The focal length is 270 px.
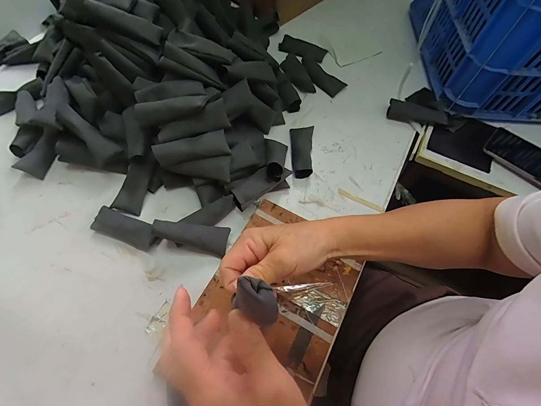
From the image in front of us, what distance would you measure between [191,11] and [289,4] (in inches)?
41.55

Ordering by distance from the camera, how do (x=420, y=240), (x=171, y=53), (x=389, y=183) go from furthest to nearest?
(x=389, y=183)
(x=171, y=53)
(x=420, y=240)

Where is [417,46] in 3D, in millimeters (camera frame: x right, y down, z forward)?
(325, -344, 604)

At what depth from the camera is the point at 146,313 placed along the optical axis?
0.37m

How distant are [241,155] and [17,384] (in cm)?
41.1

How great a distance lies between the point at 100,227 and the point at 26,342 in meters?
0.17

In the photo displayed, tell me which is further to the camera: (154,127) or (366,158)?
(366,158)

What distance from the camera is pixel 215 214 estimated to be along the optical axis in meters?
0.41

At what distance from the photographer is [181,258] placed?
40.4 cm

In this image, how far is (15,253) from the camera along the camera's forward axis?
40.6 cm

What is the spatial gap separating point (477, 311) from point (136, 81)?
56.5cm

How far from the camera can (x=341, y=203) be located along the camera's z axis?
0.45 m

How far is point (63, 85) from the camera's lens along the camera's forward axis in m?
0.47

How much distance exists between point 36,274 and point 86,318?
0.11 metres

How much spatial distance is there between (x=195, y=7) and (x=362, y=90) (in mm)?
355

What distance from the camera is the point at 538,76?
433 millimetres

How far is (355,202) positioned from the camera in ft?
1.48

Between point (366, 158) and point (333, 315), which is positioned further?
point (366, 158)

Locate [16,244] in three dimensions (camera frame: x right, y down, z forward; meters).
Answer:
(-0.382, 0.063, 0.413)

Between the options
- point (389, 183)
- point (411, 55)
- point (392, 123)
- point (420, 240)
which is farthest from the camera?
point (411, 55)

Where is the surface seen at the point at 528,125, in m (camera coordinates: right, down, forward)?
(0.489, -0.146, 0.519)

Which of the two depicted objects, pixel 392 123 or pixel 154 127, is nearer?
pixel 154 127

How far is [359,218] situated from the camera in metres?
0.29
